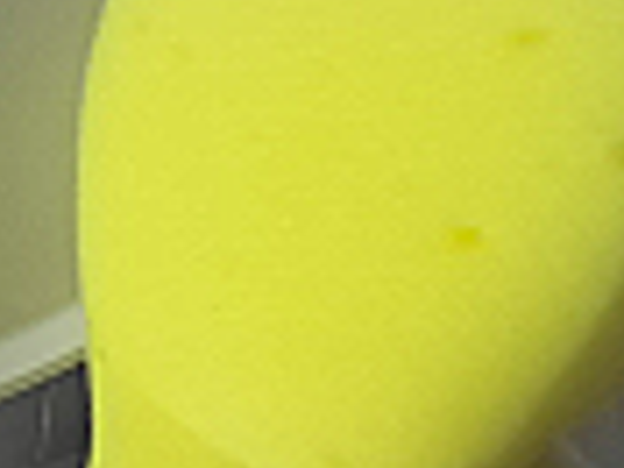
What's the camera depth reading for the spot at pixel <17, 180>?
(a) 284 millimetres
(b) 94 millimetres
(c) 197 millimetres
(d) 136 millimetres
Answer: c
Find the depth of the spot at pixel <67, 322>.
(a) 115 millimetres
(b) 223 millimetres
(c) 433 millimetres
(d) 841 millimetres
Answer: b
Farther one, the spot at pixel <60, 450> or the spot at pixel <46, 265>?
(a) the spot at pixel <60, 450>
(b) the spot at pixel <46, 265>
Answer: a
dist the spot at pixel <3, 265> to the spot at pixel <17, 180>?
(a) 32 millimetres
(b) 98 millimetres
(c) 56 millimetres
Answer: a
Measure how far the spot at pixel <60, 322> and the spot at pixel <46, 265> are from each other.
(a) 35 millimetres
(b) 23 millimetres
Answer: b
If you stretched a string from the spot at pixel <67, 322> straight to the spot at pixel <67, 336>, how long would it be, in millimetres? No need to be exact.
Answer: 6 millimetres
